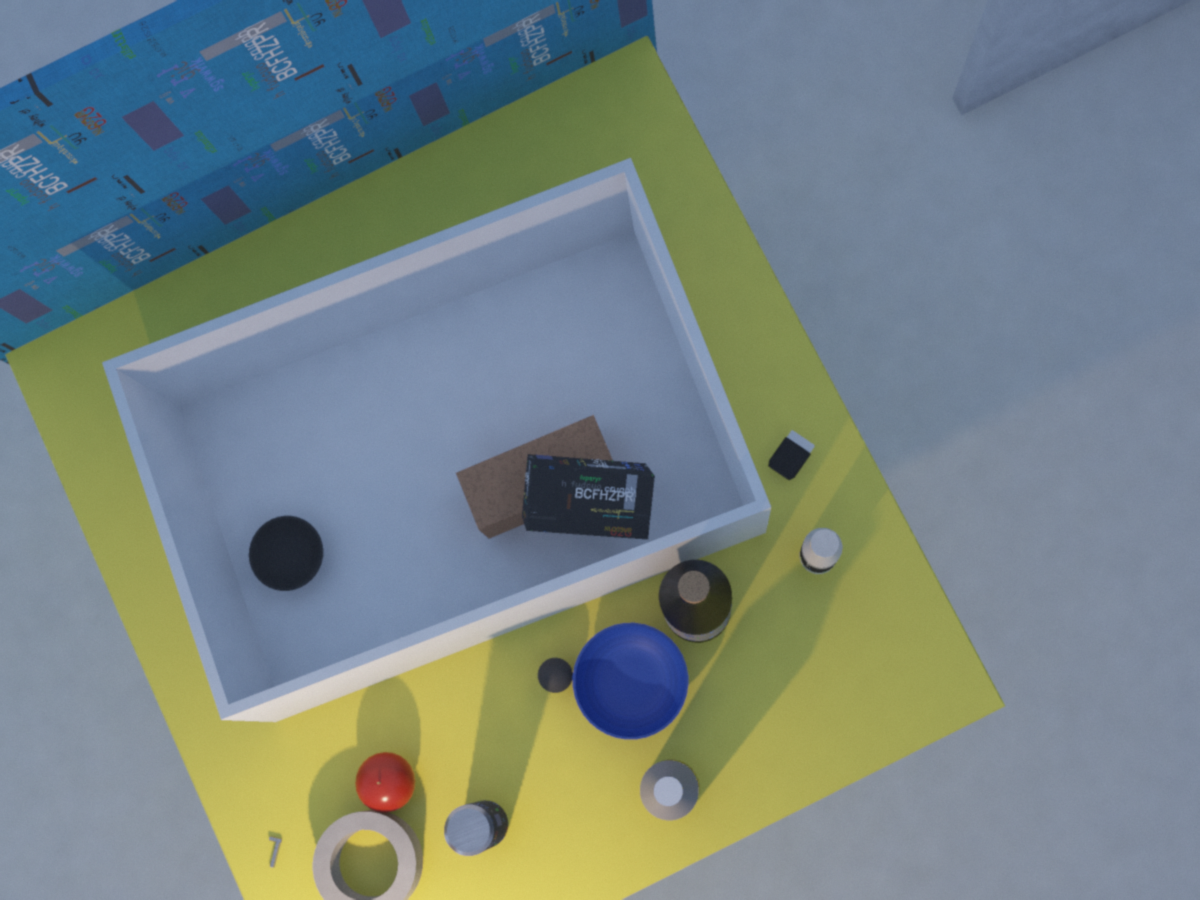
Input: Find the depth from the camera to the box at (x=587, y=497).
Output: 1.83 m.
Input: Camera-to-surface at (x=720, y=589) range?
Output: 1.75 m.
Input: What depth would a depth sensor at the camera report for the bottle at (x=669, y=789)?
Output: 1.81 m.
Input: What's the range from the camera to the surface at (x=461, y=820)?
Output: 1.81 m.
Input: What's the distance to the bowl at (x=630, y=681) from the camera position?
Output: 1.95 m.
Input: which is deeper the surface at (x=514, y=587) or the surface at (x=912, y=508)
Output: The surface at (x=912, y=508).
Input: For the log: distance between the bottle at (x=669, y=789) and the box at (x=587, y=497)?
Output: 0.32 m.
